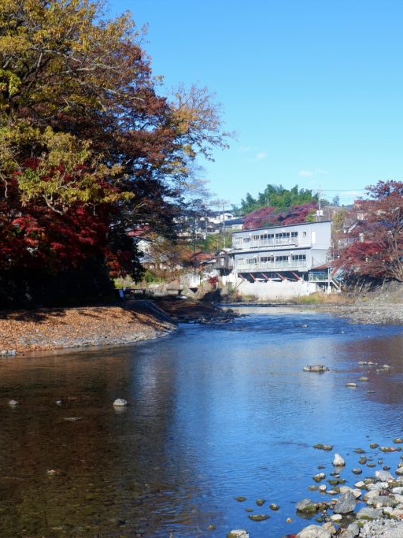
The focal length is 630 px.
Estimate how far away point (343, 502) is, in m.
7.137
